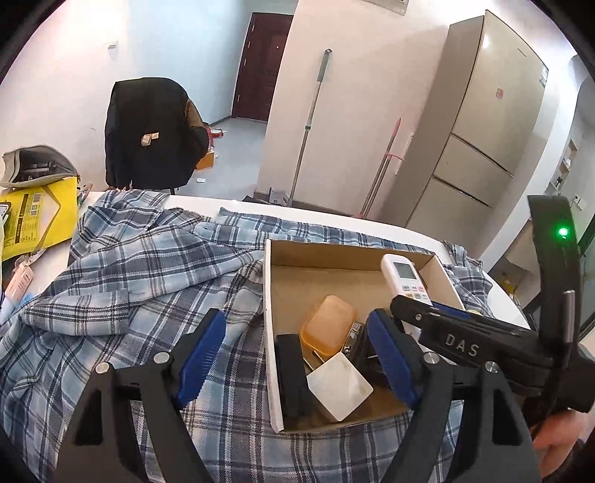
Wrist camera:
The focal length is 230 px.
Query: Now determine: the blue plaid shirt near (130, 279) or the black jacket near (149, 130), which is farther from the camera?
[A] the blue plaid shirt [B] the black jacket
Result: B
Query: Quick one: depth of the orange case near (327, 323)?
[A] 58.9 cm [B] 34.6 cm [C] 20.3 cm [D] 100.2 cm
Result: C
Query: What's the camera depth reading for the white block near (338, 386)?
[A] 10.3 cm [B] 15.3 cm
Result: B
Query: How far does the spot at (139, 145) lie from the point of view of this shot?
[A] 413.8 cm [B] 194.5 cm [C] 880.4 cm [D] 91.4 cm
Result: D
Query: depth from camera for the shallow cardboard box near (335, 250)
[A] 9.4 cm [B] 5.6 cm [C] 15.6 cm [D] 25.9 cm
Result: D
Query: Where along the depth axis is the spot at (366, 356), counting from the camera?
[A] 87.0 cm [B] 8.4 cm [C] 18.4 cm [D] 40.0 cm
Result: C
Query: In this picture, how far from the camera is the spot at (270, 68)?
[A] 289.6 cm [B] 163.2 cm
Result: A
